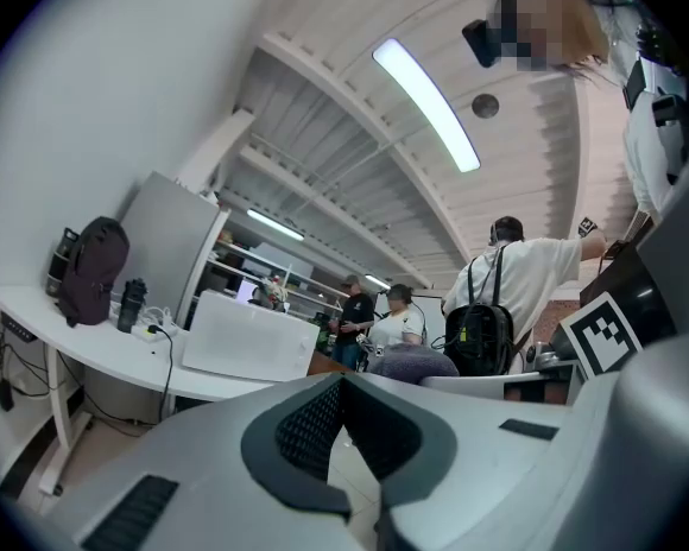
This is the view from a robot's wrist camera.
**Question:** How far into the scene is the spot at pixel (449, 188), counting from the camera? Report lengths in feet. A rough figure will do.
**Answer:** 6 feet

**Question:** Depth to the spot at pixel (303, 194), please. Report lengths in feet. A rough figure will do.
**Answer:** 9 feet

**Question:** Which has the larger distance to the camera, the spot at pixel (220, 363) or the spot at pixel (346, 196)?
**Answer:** The spot at pixel (346, 196)

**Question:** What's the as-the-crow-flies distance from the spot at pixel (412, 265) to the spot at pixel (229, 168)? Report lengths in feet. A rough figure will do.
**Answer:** 14 feet

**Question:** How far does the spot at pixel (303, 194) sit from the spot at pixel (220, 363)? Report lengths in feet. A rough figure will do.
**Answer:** 9 feet

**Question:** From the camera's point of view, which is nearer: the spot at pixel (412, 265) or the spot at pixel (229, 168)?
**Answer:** The spot at pixel (229, 168)

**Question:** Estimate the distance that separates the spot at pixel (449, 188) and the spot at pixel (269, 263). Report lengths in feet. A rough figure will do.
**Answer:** 11 feet

